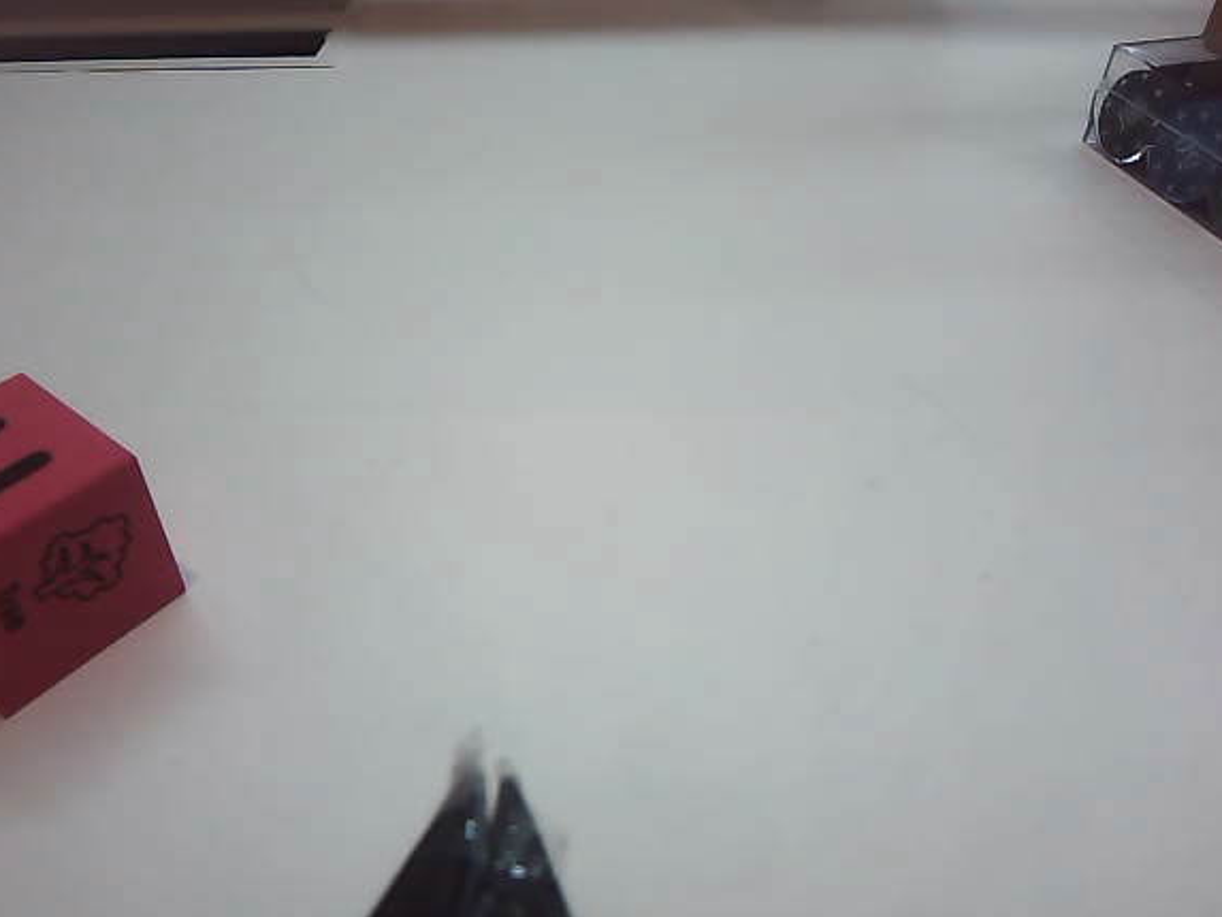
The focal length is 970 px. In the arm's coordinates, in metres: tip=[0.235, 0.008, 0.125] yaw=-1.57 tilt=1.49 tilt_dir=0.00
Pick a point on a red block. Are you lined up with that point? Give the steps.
Red block: pixel (28, 553)
Going straight down, the gripper lands: below the image
Gap right in the image ≈ -0.119 m
Gap up in the image ≈ 0.101 m
Image right, in the arm's axes = (cos(yaw), sin(yaw)) = (cos(-1.57), sin(-1.57)) = (0.001, -1.000)
Image up, in the arm's axes = (-sin(yaw), cos(yaw)) = (1.000, 0.001)
Move = gap right · image right + gap up · image up = -0.119 · (0.001, -1.000) + 0.101 · (1.000, 0.001) = (0.101, 0.119) m
Goal = tip + move = (0.235, 0.008) + (0.101, 0.119) = (0.336, 0.127) m
Distance to move = √(0.101² + 0.119²) = 0.156 m
Lined up (within 0.02 m)? 0.156 ≥ 0.02, so no
